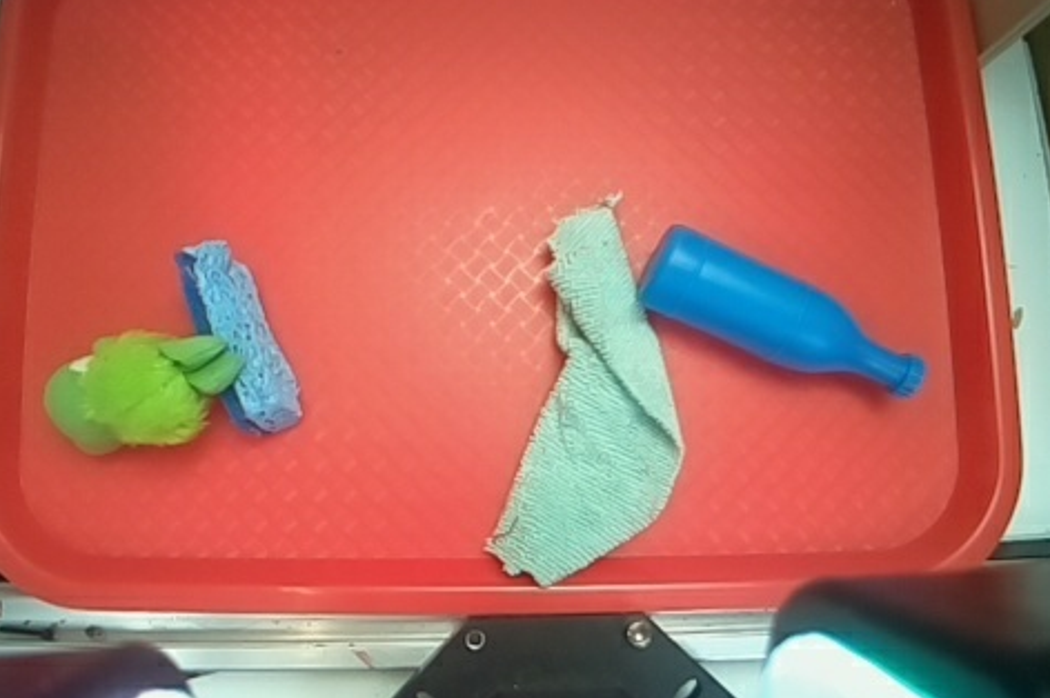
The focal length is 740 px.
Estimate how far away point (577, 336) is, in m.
0.281
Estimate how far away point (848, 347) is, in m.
0.271
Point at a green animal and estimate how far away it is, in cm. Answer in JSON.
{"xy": [143, 394], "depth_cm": 24.6}
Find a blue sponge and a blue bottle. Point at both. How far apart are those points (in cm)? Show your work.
Blue sponge: pixel (239, 336), depth: about 25.9 cm
Blue bottle: pixel (777, 314), depth: about 26.8 cm
Gap in the image plane: about 19.5 cm
Depth gap = 26.8 - 25.9 = 0.9 cm
Distance = sqrt(gap in the image plane^2 + depth gap^2) = sqrt(19.5^2 + 0.9^2) = 19.5 cm
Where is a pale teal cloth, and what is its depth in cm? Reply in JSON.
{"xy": [599, 407], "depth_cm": 27.7}
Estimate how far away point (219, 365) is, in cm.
25.0
